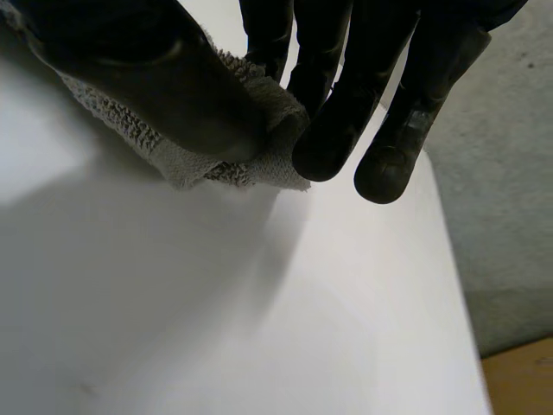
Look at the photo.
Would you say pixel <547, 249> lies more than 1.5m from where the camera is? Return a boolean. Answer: False
